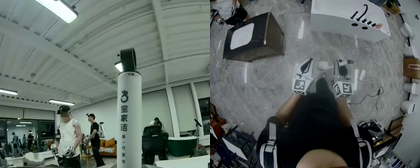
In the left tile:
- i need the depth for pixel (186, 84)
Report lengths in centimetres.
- Roughly 296.7 cm.
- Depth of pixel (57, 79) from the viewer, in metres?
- It's about 3.135 m away.
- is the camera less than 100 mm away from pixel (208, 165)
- no
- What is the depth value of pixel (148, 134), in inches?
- About 48.2 in from the camera.
